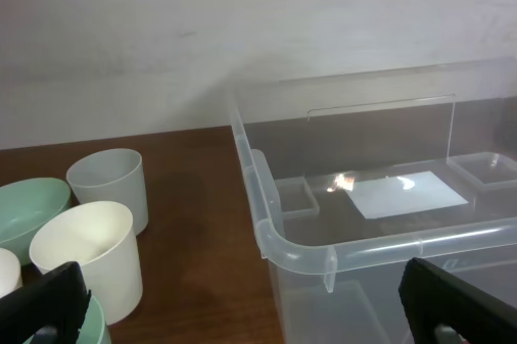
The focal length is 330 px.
the way the container seen at (86, 237) has to move sideways to be horizontally centred in the shot: right.
the on-screen vertical direction for getting the cup seen at (120, 184) to the container seen at (86, 237) is down
To align with the gripper, the cup seen at (120, 184) must be shifted in the image frame to the right.
